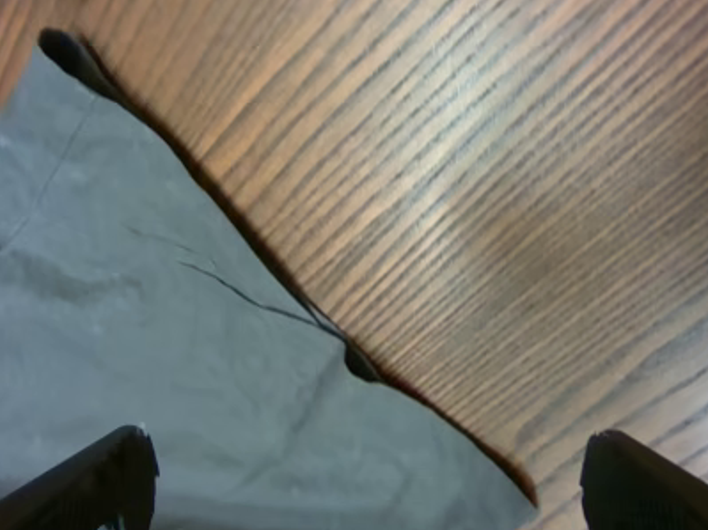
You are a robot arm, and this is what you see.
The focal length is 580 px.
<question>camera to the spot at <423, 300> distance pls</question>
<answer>22 cm</answer>
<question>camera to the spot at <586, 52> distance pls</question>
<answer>18 cm</answer>
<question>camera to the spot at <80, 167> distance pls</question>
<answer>26 cm</answer>
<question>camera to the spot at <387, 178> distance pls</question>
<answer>21 cm</answer>
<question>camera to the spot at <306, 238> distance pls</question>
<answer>23 cm</answer>
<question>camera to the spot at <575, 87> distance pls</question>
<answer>18 cm</answer>
